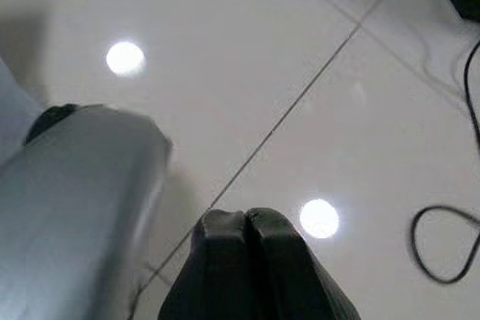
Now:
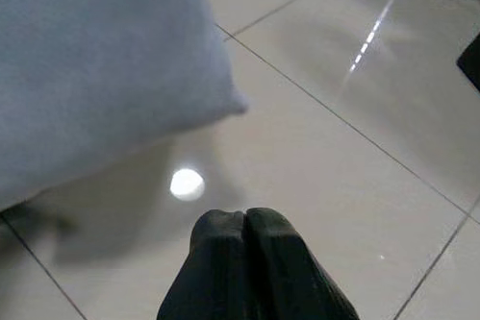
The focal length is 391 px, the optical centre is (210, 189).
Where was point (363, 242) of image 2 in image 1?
[260, 52]
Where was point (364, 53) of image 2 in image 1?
out of view
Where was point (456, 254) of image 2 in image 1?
[345, 61]
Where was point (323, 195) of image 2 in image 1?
[224, 9]
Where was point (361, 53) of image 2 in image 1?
out of view
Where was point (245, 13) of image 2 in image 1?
out of view
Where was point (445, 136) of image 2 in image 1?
out of view
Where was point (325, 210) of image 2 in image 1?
[225, 24]
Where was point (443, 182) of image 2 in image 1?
out of view
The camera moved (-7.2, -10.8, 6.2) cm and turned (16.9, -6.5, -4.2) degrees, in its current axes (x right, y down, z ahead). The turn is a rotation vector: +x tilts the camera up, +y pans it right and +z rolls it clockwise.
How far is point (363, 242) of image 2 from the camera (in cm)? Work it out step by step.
Same point in image 1: (260, 52)
Lens distortion: small
Corrected for the turn = (260, 52) rotated by (-16.9, 6.5, 4.2) degrees = (308, 176)
Parallax in y = 176 - 242 = -66 px
Pixels from centre = 176 - 189 = -13 px
Depth = (focal length · move down - pixels from centre · move ahead) / parallax = (391 · (-10.8) - (-13) · 6.2) / (-66) = (-4222.8 - (-80.6)) / (-66) = -4142.2 / (-66) = 62.8 cm
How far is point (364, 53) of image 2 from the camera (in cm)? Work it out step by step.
Same point in image 1: out of view, so can't triangulate
Estimated depth ≈ 84.8 cm
